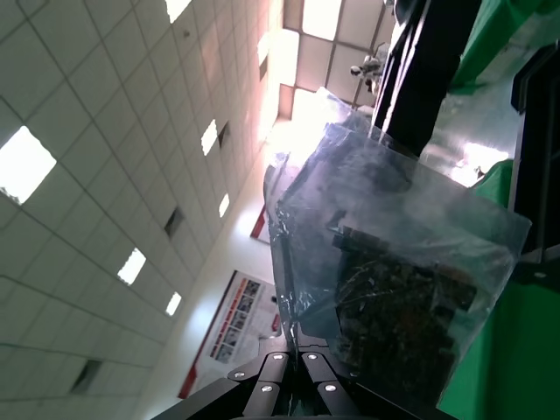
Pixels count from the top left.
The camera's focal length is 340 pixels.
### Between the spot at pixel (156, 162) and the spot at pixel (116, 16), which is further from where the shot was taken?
The spot at pixel (156, 162).

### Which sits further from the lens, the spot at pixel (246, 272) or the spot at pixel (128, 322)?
The spot at pixel (246, 272).

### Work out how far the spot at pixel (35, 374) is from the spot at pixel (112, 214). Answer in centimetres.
213 cm.

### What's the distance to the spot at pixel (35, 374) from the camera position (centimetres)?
416 cm.

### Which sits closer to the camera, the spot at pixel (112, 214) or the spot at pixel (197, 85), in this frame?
The spot at pixel (112, 214).

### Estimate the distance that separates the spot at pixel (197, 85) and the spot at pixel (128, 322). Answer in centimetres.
420 cm.

